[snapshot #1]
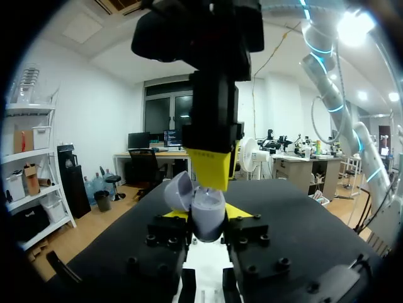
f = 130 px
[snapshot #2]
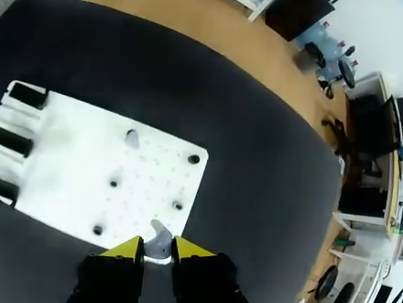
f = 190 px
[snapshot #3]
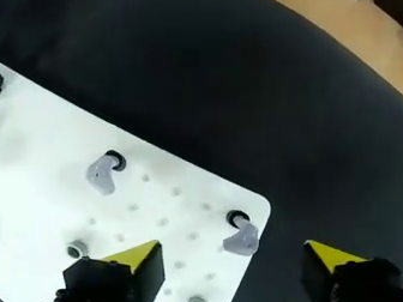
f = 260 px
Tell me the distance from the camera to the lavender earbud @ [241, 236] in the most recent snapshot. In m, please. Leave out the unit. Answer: 0.12
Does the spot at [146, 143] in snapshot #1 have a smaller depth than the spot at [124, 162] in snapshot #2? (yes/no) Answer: No
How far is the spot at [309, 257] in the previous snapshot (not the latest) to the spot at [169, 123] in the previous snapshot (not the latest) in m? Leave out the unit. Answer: 0.40
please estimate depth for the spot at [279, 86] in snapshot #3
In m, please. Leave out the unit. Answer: 0.18
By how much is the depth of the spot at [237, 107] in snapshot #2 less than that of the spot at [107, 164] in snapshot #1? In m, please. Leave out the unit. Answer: 1.75
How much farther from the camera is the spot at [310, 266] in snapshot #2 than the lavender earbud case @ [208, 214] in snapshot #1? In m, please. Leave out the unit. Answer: 0.26
